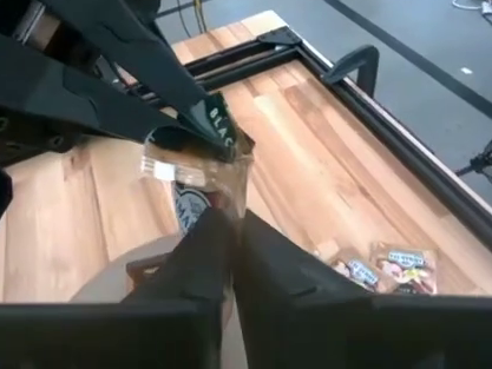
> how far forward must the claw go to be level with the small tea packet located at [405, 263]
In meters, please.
0.235
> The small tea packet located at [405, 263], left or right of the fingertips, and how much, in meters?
right by 0.211
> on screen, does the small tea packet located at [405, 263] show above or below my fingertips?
below
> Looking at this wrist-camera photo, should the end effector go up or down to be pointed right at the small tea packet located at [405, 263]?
down
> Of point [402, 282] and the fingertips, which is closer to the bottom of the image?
point [402, 282]
